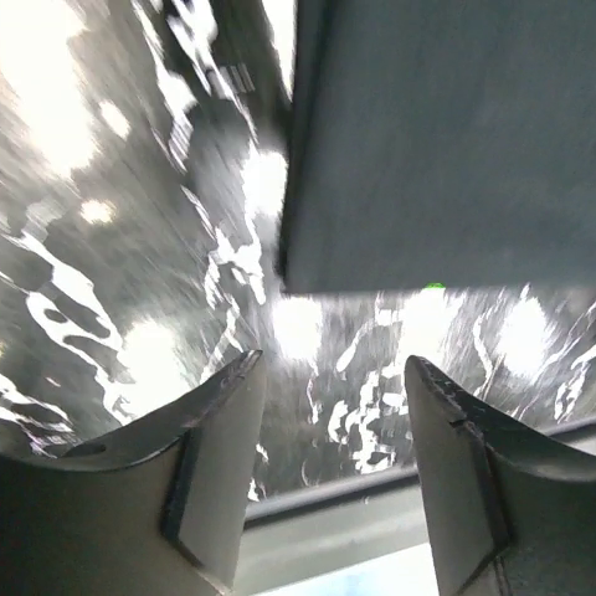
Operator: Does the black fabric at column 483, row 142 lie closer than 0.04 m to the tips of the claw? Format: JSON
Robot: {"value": false}
